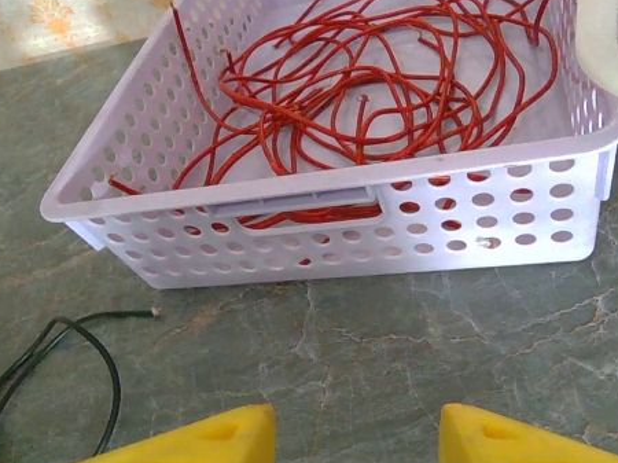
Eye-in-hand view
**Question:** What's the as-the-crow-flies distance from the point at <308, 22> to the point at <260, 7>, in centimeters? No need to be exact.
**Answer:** 8 cm.

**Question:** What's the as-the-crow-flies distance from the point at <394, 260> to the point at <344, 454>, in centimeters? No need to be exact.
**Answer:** 9 cm.

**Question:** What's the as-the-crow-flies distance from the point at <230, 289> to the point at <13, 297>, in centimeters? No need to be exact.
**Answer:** 16 cm.

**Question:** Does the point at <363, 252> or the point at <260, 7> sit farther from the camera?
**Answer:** The point at <260, 7>.

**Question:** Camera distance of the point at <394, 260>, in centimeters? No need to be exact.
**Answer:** 25 cm.

